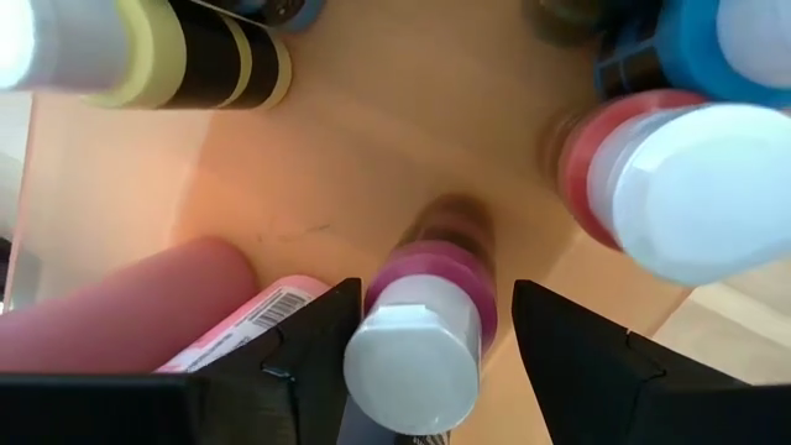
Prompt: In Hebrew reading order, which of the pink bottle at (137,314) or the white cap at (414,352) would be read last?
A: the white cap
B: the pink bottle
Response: B: the pink bottle

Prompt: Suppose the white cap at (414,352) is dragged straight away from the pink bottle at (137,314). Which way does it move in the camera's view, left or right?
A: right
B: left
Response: A: right

